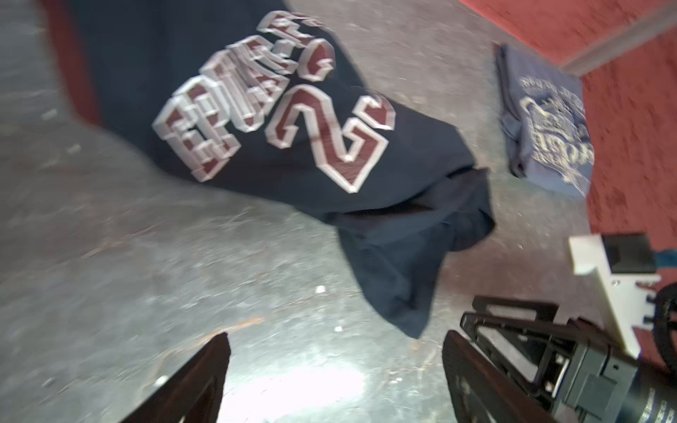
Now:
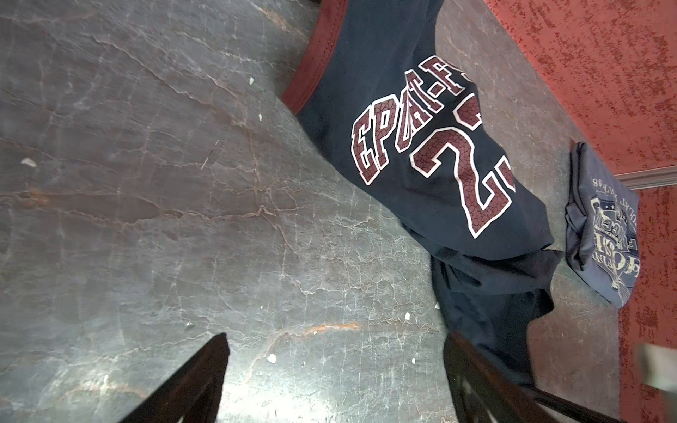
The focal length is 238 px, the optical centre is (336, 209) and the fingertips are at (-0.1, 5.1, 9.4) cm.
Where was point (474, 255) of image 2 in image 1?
[361, 209]
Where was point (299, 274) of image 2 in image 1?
[173, 291]
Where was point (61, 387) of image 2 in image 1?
out of view
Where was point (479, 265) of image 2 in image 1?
[362, 219]
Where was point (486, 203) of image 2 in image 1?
[353, 153]
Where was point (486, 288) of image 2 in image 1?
[373, 239]
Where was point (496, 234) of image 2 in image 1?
[380, 180]
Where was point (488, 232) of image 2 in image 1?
[369, 181]
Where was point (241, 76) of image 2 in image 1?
[37, 113]
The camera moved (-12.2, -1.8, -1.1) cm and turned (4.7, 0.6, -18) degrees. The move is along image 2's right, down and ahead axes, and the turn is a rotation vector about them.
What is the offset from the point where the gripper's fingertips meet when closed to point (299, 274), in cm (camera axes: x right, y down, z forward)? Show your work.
In image 1: (173, 291)
Lens distortion: small
With the camera's turn undone = (173, 291) rotated by (-4.7, -0.6, 18) degrees = (144, 257)
Shift in x = 144 − 299 = -155 px
Pixels from centre = 144 − 336 = -192 px
Depth = (focal length × move right − pixels from centre × move ahead) / shift = (238 × (-12.2) − (-192) × (-1.1)) / (-155) = (-2903.6 − 211.2) / (-155) = -3114.8 / (-155) = 20.1 cm
Right of the camera ≈ -3.2 cm
Down from the camera ≈ 5.2 cm
Offset = (right, down, depth) − fingertips = (-3.2, 5.2, 20.1) − (-0.1, 5.1, 9.4) = (-3.1, 0.1, 10.7) cm
Between the fingers? no
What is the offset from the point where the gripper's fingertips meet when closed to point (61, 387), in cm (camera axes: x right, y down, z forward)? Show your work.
In image 1: out of view, so can't triangulate
Depth by eye ≈ 13.3 cm
Right of the camera ≈ -15.5 cm
Down from the camera ≈ 9.3 cm
Offset = (right, down, depth) − fingertips = (-15.5, 9.3, 13.3) − (-0.1, 5.1, 9.4) = (-15.4, 4.2, 3.9) cm
Between the fingers? no
